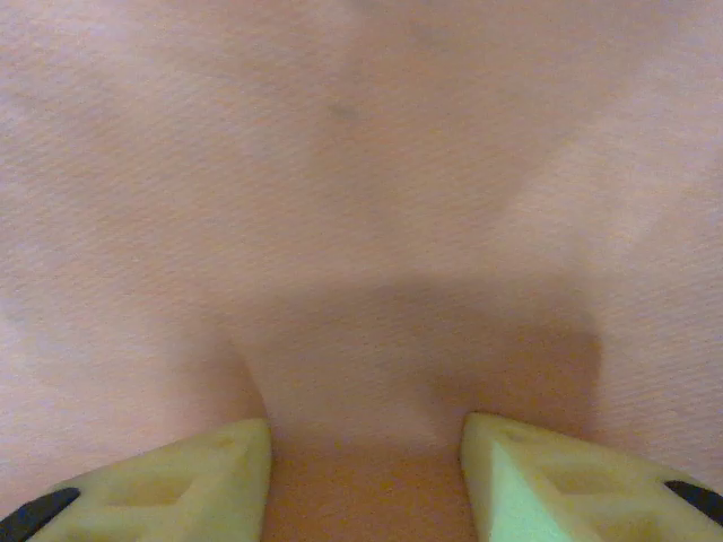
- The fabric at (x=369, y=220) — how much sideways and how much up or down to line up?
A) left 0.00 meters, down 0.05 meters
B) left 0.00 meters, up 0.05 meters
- B)
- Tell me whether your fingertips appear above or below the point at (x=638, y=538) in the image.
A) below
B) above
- B)
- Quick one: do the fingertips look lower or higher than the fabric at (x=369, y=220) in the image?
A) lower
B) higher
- A)
